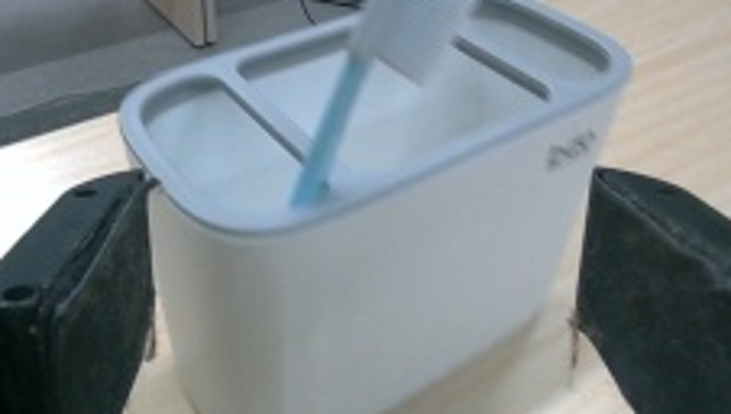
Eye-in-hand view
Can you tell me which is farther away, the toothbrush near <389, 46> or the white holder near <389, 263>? The white holder
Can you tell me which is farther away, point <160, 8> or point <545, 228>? Point <160, 8>
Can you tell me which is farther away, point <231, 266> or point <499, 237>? Point <499, 237>
